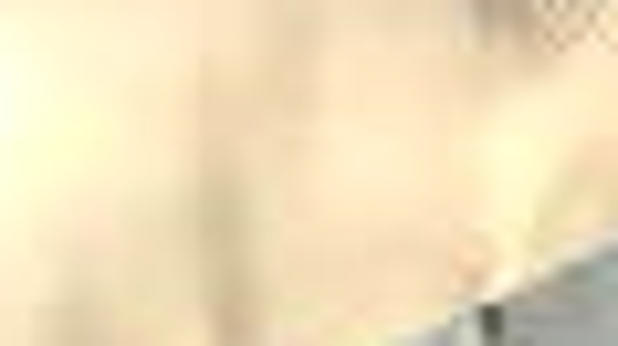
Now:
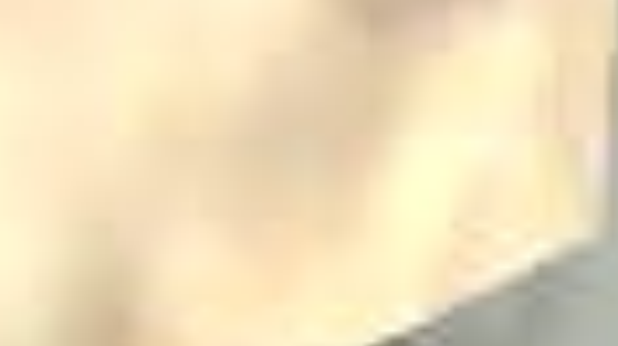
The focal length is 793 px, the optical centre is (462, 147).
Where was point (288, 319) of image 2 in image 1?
[397, 280]
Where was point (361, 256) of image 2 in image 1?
[467, 220]
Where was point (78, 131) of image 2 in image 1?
[179, 88]
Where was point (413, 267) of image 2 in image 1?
[523, 226]
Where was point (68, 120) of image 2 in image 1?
[168, 78]
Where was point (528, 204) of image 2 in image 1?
out of view
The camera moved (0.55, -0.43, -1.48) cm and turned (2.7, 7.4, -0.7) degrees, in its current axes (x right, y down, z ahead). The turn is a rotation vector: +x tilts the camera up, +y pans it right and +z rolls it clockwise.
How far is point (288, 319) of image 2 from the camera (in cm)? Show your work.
Same point in image 1: (397, 280)
Lens distortion: small
Without the rotation = (397, 280) rotated by (-2.7, -7.4, 0.7) degrees = (289, 320)
Shift in x = 289 - 288 = 1 px, too small to triangulate
Estimated depth ~ 42.6 cm
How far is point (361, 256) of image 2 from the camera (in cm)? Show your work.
Same point in image 1: (467, 220)
Lens distortion: small
Without the rotation = (467, 220) rotated by (-2.7, -7.4, 0.7) degrees = (363, 258)
Shift in x = 363 - 361 = 2 px, too small to triangulate
Estimated depth ~ 47.0 cm
